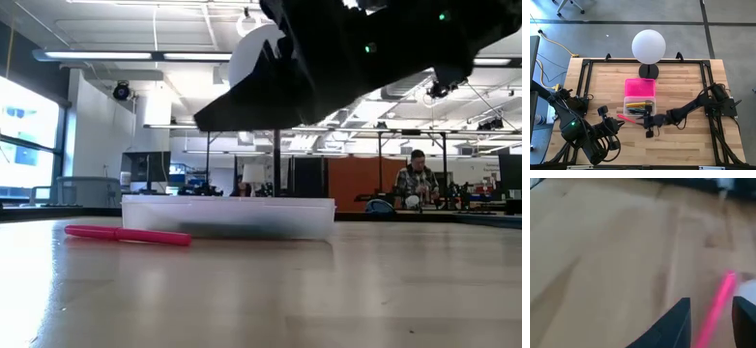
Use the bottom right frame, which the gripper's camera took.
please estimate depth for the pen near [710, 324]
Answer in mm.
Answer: Around 210 millimetres.
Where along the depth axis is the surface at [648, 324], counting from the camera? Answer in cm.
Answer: Around 21.0 centimetres.
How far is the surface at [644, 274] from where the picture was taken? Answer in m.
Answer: Around 0.257 metres.
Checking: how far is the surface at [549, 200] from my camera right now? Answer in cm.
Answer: Around 36.1 centimetres.
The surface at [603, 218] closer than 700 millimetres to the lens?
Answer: Yes.
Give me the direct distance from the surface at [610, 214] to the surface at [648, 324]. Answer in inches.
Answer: Around 7.4 inches.
